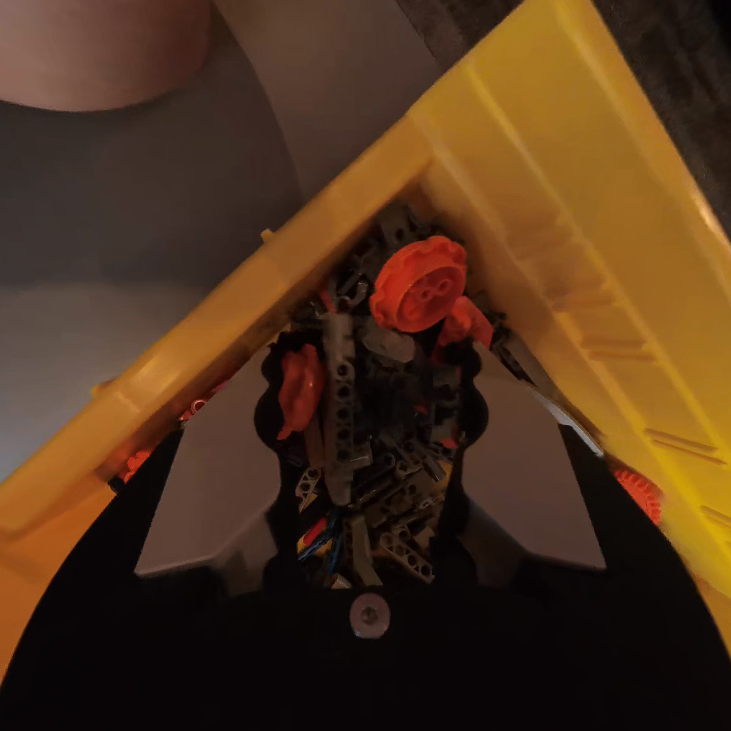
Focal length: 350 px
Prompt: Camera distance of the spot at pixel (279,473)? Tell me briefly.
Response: Roughly 7.7 centimetres.

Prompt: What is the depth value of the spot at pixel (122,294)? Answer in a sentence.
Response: The depth is 15.6 centimetres.

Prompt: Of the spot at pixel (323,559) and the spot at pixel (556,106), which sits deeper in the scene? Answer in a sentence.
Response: The spot at pixel (323,559) is further away.

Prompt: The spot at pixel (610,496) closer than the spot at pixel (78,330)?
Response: yes

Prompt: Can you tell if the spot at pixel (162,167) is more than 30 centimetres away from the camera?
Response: no

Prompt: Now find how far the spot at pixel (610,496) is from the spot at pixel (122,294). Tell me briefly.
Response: Around 18.8 centimetres, point to point.

